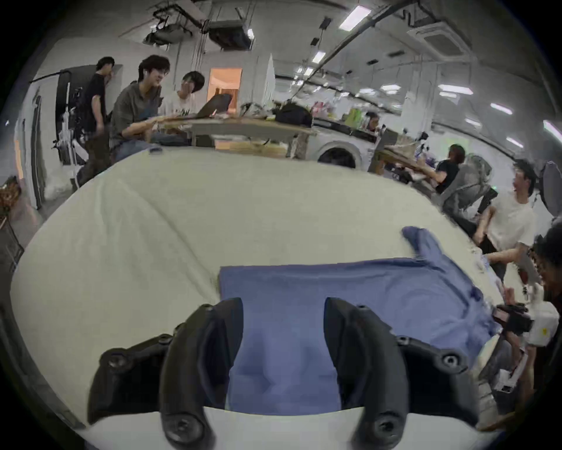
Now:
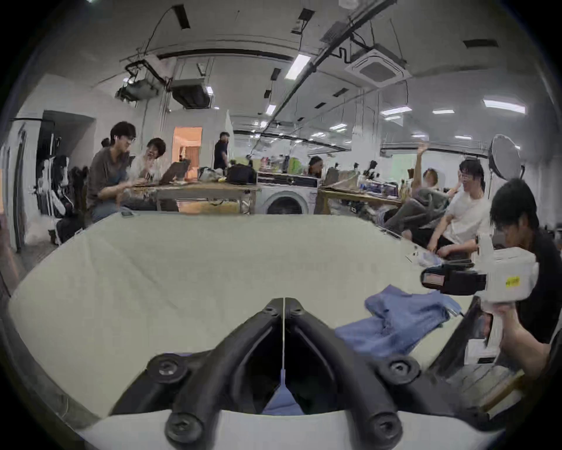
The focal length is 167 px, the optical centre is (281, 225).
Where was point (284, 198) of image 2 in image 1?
[338, 149]
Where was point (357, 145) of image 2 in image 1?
[408, 112]
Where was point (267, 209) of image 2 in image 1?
[319, 158]
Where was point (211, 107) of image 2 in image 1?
[252, 50]
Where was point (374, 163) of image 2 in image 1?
[425, 135]
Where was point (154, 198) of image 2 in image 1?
[189, 134]
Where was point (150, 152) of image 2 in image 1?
[186, 85]
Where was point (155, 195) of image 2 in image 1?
[190, 131]
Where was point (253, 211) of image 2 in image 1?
[305, 157]
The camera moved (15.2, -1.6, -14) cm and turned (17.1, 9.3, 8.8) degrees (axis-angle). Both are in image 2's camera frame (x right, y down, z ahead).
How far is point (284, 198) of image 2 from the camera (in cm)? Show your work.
Match in image 1: (338, 149)
Lens distortion: too large to triangulate
Depth ~ 151.1 cm
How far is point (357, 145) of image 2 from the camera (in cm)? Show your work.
Match in image 1: (408, 112)
Lens distortion: too large to triangulate
Depth ~ 585.3 cm
